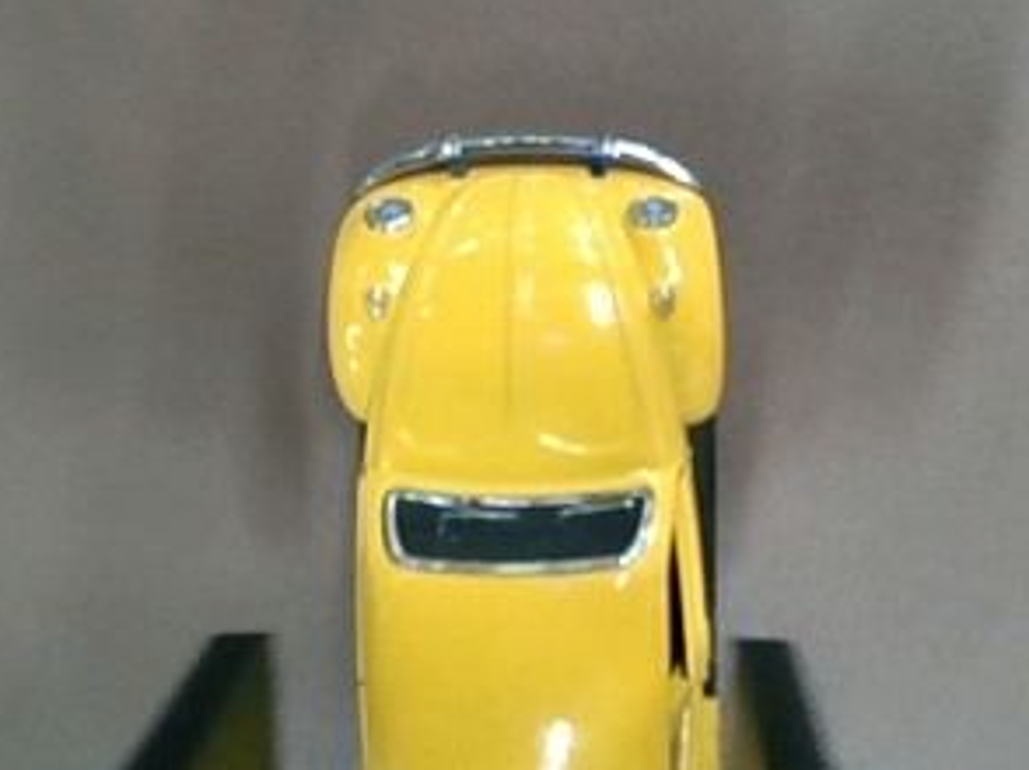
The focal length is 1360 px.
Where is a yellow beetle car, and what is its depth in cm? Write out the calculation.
Pixel: (526, 288)
Opposite edges: (358, 567), (712, 567)
Apparent size = 712 - 358 = 354 px
True size ~ 4.1 cm
Distance from the camera = focal length * true size / apparent size = 1360 * 4.1 / 354 = 15.8 cm
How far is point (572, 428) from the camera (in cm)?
15.2
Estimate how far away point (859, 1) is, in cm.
17.2
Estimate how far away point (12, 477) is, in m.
0.184
